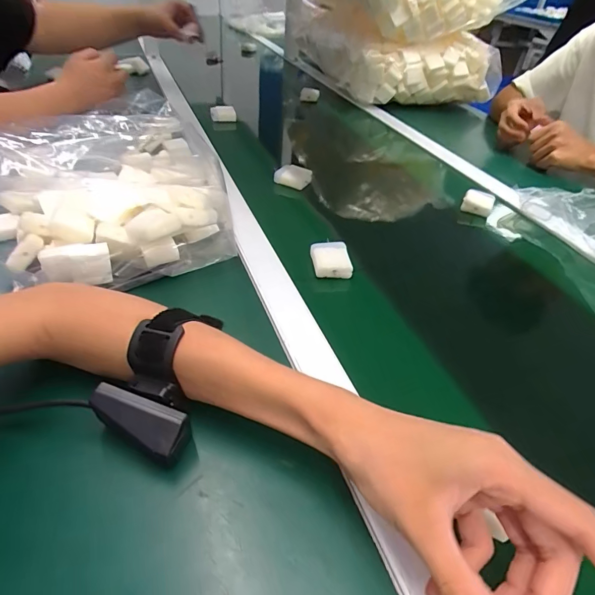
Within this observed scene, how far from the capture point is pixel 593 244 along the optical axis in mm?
528

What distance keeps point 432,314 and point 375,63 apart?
2.073ft

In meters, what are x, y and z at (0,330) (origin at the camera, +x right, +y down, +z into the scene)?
(-0.206, 0.023, 0.276)

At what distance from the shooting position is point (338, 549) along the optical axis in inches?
9.65

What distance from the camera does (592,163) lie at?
706 millimetres

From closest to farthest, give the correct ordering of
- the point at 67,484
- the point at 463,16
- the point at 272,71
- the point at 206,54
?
the point at 67,484, the point at 463,16, the point at 206,54, the point at 272,71

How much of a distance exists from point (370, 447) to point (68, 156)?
0.59 m

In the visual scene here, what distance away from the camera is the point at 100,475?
0.915 ft

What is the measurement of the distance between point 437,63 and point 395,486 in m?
0.99

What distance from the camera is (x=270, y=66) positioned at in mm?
1948

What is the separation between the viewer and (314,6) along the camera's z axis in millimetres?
1192

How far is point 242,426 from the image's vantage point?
0.30m

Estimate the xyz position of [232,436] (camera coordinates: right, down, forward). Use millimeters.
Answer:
(-48, 103, 294)

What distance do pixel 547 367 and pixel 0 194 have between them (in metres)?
1.12

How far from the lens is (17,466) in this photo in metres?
0.28

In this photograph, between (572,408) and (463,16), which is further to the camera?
(572,408)

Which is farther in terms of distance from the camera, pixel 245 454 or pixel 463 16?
pixel 463 16

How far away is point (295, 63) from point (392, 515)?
1.40 metres

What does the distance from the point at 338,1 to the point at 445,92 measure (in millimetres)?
382

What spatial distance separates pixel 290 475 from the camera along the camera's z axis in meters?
0.28

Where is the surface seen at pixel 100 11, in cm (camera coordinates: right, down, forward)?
(-43.0, -62.2, 86.5)

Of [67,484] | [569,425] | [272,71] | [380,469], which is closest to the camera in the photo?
[380,469]

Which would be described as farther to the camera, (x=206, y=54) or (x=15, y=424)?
(x=206, y=54)
